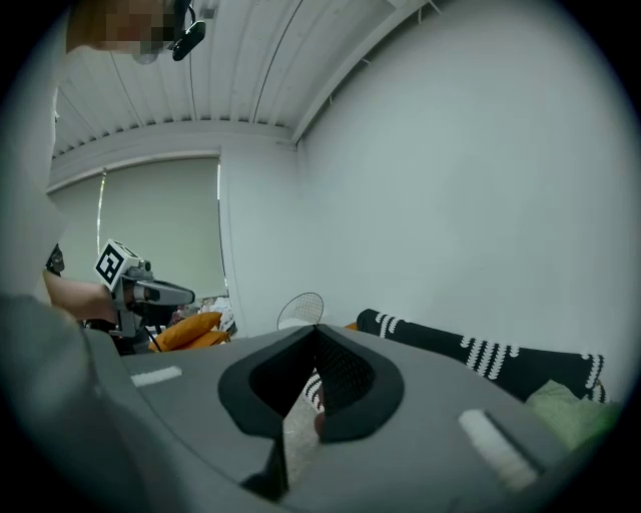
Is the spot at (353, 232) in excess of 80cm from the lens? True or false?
True
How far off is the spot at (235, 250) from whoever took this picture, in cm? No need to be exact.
152cm
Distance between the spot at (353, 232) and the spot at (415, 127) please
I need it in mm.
872mm
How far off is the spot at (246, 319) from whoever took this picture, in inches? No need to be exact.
61in
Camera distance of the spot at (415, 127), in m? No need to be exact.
0.65m
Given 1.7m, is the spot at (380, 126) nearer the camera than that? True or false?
True
